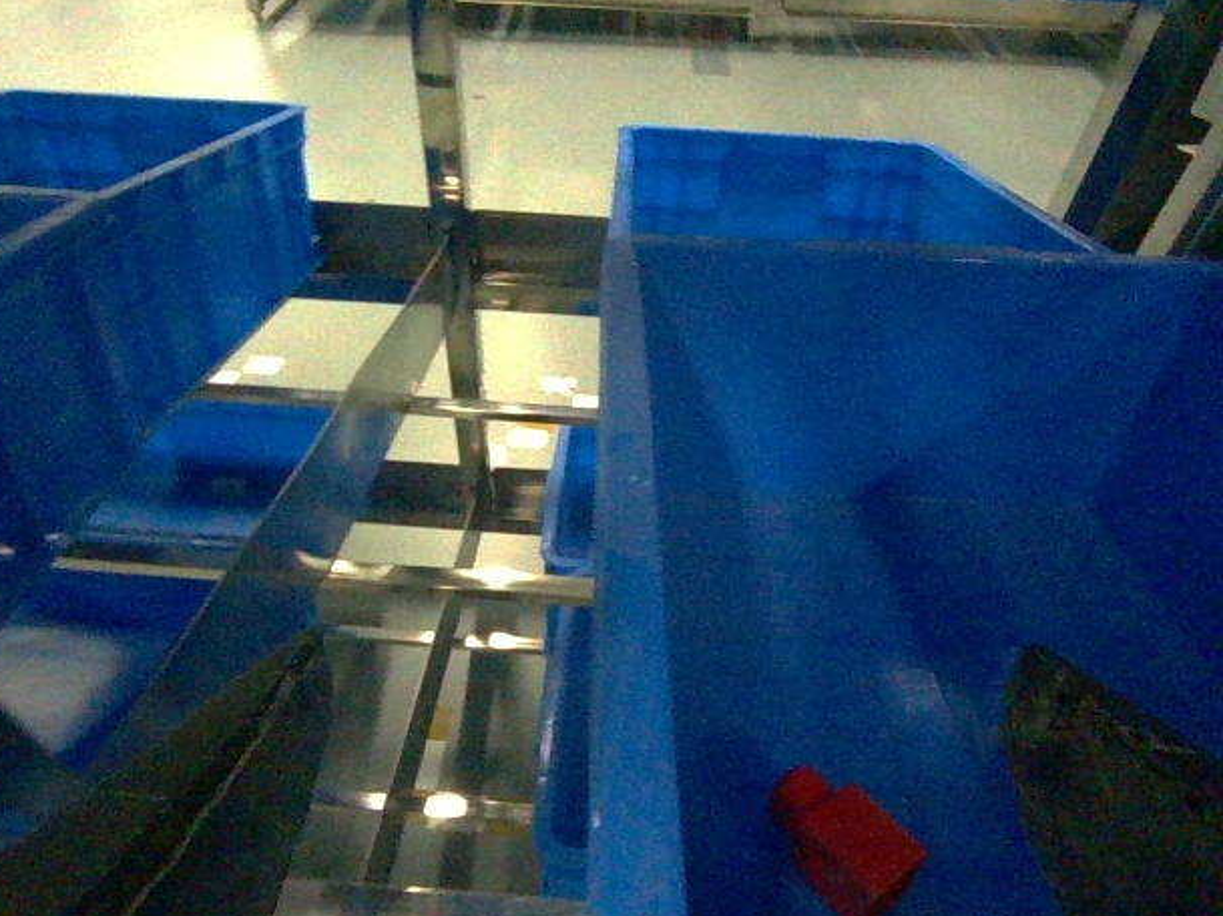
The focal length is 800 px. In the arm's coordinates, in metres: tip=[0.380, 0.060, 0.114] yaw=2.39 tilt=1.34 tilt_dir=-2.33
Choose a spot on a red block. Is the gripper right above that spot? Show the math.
Red block: at (848, 842)
Where the gripper would land: (631, 886)
Offset right in the image: about 0.091 m
Offset up in the image: about 0.068 m
Image right, in the arm's axes = (cos(yaw), sin(yaw)) = (cos(2.39), sin(2.39)) = (-0.731, 0.683)
Image up, in the arm's axes = (-sin(yaw), cos(yaw)) = (-0.683, -0.731)
Move = offset right * image right + offset up * image up = 0.091 * (-0.731, 0.683) + 0.068 * (-0.683, -0.731) = (-0.113, 0.012) m
Goal = tip + move = (0.380, 0.060) + (-0.113, 0.012) = (0.267, 0.072) m
Distance to move = sqrt((-0.113)^2 + 0.012^2) = 0.114 m
Lined up (within 0.02 m)? 0.114 >= 0.02, so no
